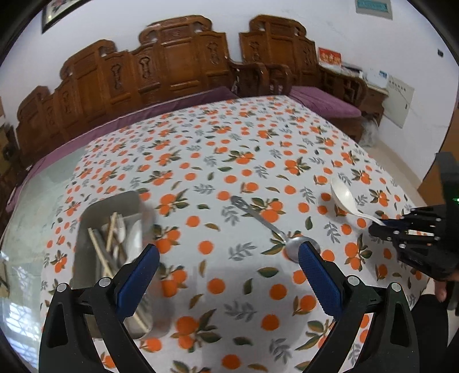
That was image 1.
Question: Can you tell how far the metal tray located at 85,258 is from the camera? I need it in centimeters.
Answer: 18.9

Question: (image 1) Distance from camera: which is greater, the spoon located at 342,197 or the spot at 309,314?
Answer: spoon located at 342,197

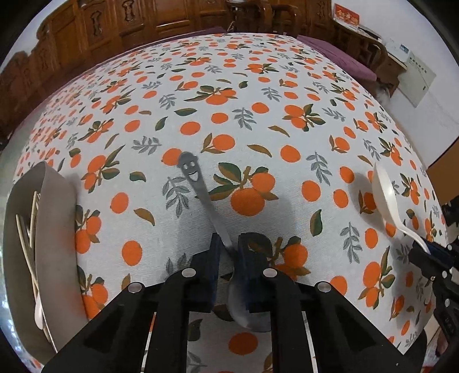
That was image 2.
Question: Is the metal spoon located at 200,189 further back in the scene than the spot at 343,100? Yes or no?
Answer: No

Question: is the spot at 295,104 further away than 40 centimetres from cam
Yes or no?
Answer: No

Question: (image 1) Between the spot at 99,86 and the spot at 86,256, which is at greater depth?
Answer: spot at 99,86

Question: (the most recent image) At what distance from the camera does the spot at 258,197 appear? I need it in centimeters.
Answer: 14.5

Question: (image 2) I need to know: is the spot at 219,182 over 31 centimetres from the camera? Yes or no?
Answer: No

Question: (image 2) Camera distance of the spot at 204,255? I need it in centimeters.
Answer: 9.5

